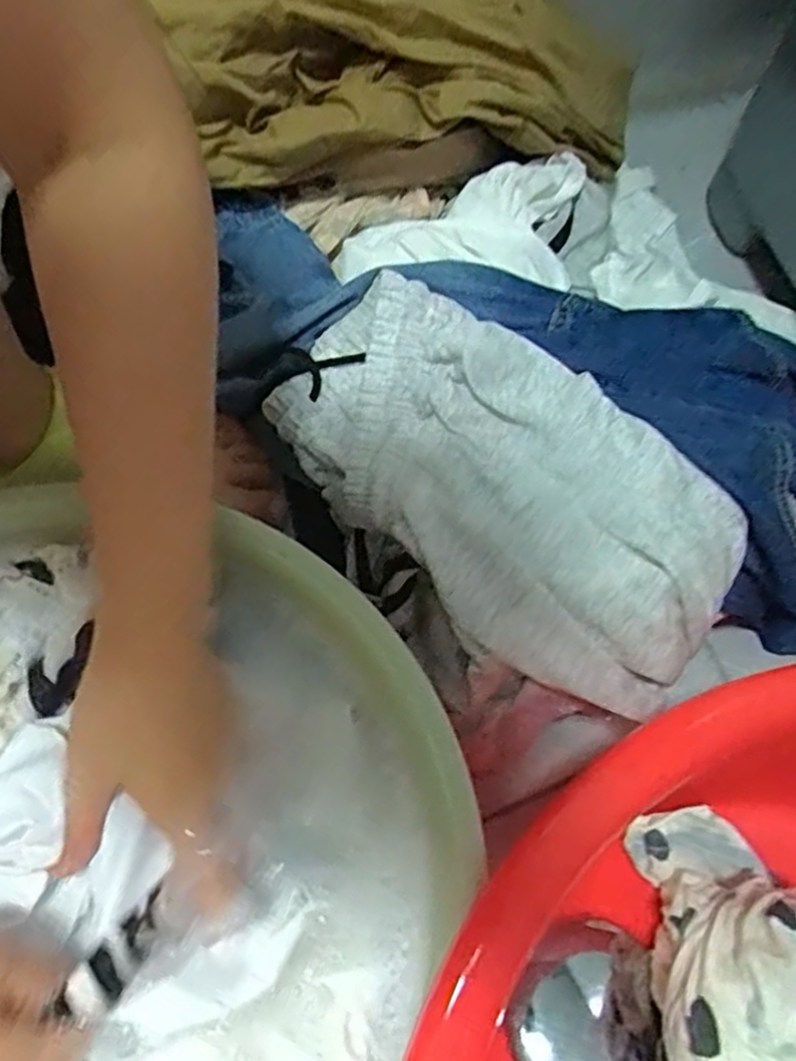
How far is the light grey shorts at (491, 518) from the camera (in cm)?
43.5
